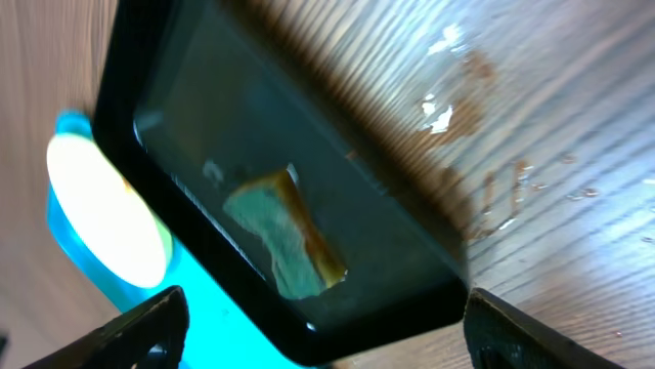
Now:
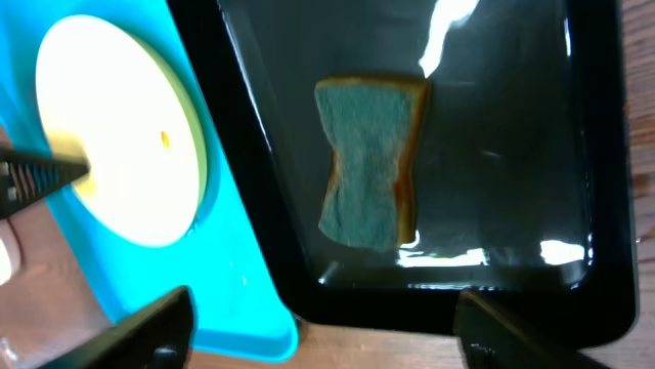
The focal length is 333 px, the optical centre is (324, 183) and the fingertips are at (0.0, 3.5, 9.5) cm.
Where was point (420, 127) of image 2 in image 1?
[297, 199]
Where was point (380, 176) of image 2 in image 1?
[289, 242]
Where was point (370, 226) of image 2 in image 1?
[302, 278]
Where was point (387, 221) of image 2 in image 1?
[308, 272]
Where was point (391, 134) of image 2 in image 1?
[279, 212]
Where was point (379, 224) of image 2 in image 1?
[305, 276]
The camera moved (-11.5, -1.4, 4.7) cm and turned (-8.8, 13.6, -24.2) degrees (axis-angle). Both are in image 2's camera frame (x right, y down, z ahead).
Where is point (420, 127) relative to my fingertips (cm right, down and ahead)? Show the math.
Same point in image 1: (297, 199)
Lens distortion: small
Corrected for the turn = (297, 199) rotated by (8.8, -13.6, 24.2) degrees = (223, 118)
Disparity in x = 223 − 420 = -197 px
Pixels from centre = 223 − 324 = -101 px
Depth = (focal length × move right − pixels from centre × move ahead) ÷ disparity = (333 × (-11.5) − (-101) × 4.7) ÷ (-197) = (-3829.5 − (-474.7)) ÷ (-197) = -3354.8 ÷ (-197) = 17.0 cm
Right of the camera = (x − centre x) × depth ÷ focal length = (420 − 324) × 17.0 ÷ 333 = 4.9 cm
Down from the camera = (y − centre y) × depth ÷ focal length = (127 − 183) × 17.0 ÷ 333 = -2.9 cm
Offset = (right, down, depth) − fingertips = (4.9, -2.9, 17.0) − (0.0, 3.5, 9.5) = (4.9, -6.4, 7.5) cm
Would closing now pinch that exact spot? no
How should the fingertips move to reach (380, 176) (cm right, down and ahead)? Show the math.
Same point in image 1: (289, 242)
Lens distortion: small
Corrected for the turn = (289, 242) rotated by (8.8, -13.6, 24.2) degrees = (197, 156)
Disparity in x = 197 − 380 = -183 px
Pixels from centre = 197 − 324 = -127 px
Depth = (focal length × move right − pixels from centre × move ahead) ÷ disparity = (333 × (-11.5) − (-127) × 4.7) ÷ (-183) = (-3829.5 − (-596.9)) ÷ (-183) = -3232.6 ÷ (-183) = 17.7 cm
Right of the camera = (x − centre x) × depth ÷ focal length = (380 − 324) × 17.7 ÷ 333 = 3.0 cm
Down from the camera = (y − centre y) × depth ÷ focal length = (176 − 183) × 17.7 ÷ 333 = -0.4 cm
Offset = (right, down, depth) − fingertips = (3.0, -0.4, 17.7) − (0.0, 3.5, 9.5) = (3.0, -3.9, 8.2) cm
Would closing now pinch that exact spot? no
